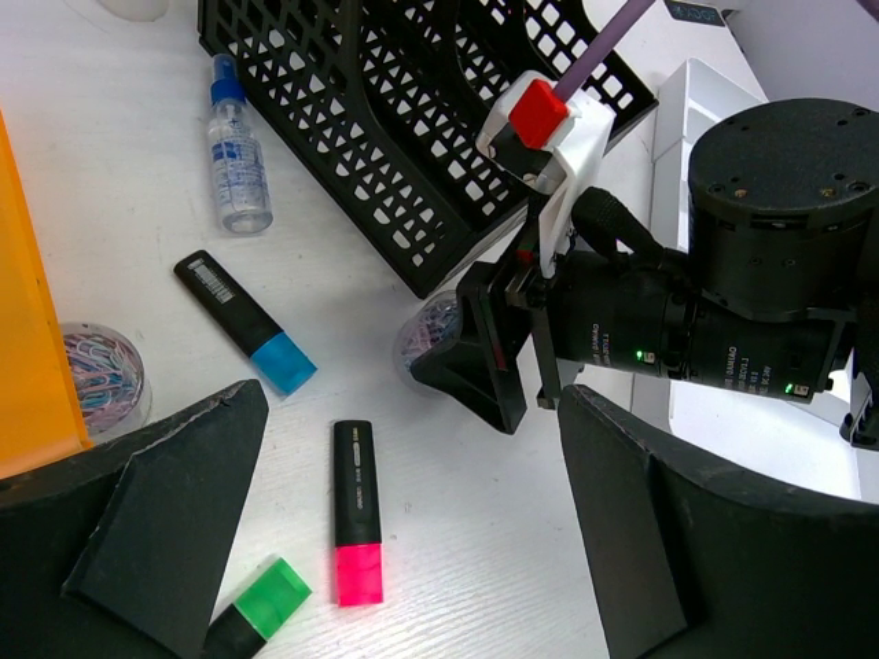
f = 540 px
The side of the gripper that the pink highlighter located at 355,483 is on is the left.
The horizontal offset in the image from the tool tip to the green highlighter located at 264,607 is 8.0 cm to the left.
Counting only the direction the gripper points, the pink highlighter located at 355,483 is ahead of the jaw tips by 5.1 cm.
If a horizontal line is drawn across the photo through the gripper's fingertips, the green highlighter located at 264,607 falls below it.
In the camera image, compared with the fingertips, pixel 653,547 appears lower.
